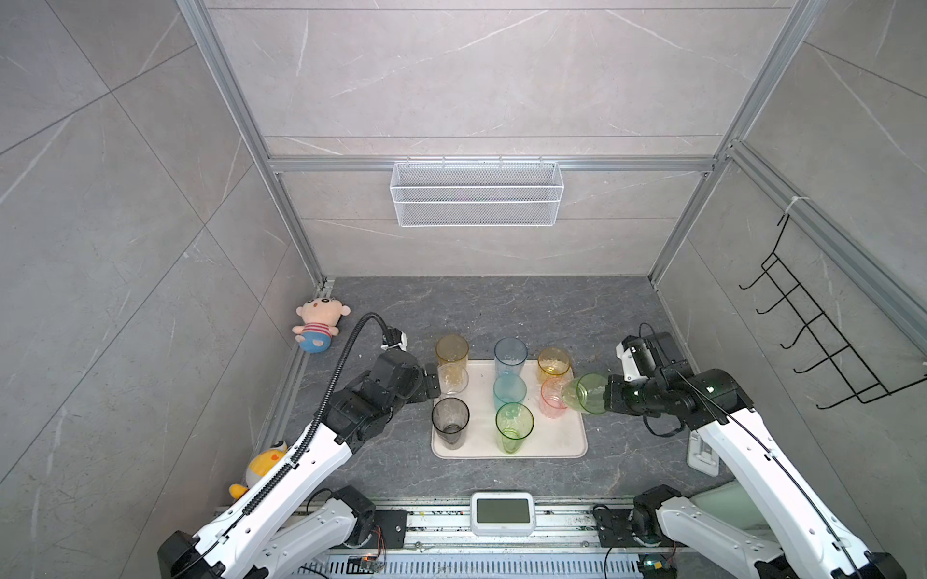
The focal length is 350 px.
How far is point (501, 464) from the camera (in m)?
0.840
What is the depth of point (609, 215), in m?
1.089
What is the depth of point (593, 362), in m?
1.020
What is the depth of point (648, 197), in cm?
104.0
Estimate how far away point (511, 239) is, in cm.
114.7
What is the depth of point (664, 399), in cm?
52.3
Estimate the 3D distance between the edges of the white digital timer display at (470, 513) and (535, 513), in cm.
13.5
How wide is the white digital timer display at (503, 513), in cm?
8.9
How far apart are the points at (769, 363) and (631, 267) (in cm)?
53.1
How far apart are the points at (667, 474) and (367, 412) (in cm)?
73.0
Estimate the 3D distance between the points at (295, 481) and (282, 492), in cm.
1.7
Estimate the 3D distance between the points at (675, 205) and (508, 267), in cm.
54.3
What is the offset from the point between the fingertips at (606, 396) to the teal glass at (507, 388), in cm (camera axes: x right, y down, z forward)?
-18.7, 3.3, 22.0
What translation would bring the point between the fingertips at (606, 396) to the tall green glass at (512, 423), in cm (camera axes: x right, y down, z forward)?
-19.5, 6.5, 2.4
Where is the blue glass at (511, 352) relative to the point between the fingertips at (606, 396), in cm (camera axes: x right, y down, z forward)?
-18.7, -7.7, 12.2
